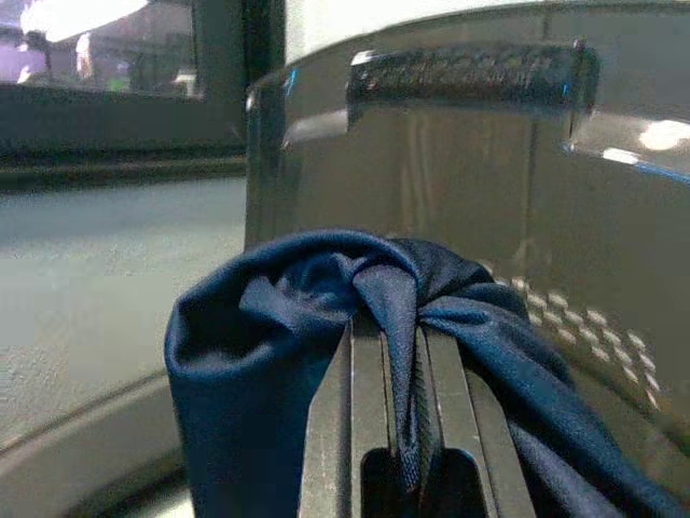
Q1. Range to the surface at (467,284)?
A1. about 0.105m

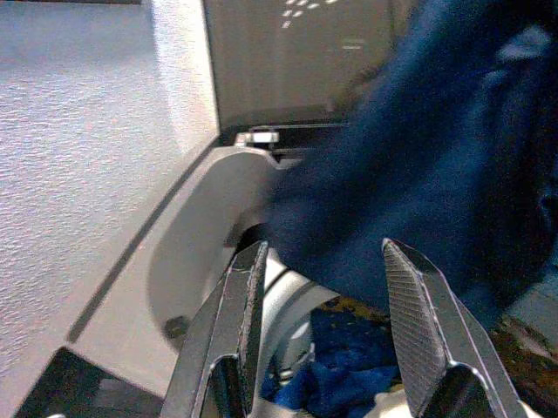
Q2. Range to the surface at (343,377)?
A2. about 0.509m

